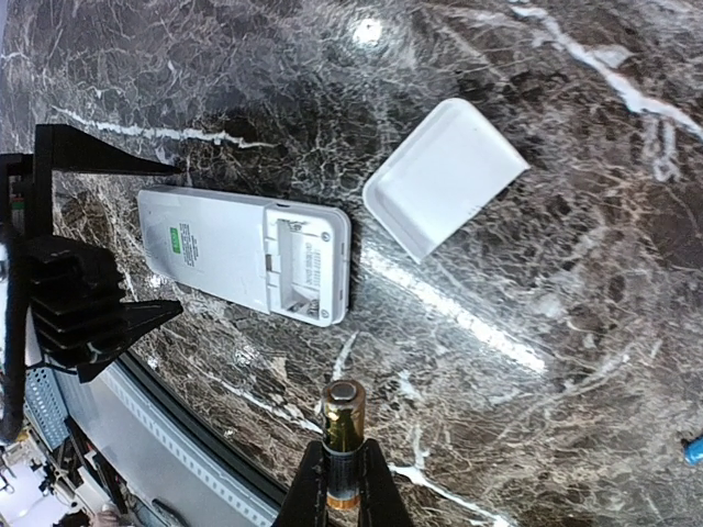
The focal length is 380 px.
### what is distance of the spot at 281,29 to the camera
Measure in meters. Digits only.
0.143

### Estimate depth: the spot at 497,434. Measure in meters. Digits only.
0.162

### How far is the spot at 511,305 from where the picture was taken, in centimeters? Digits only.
13.9

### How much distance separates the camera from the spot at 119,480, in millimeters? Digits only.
666

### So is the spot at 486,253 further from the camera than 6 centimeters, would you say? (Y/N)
Y

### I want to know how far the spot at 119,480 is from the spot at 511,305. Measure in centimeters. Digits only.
91.9

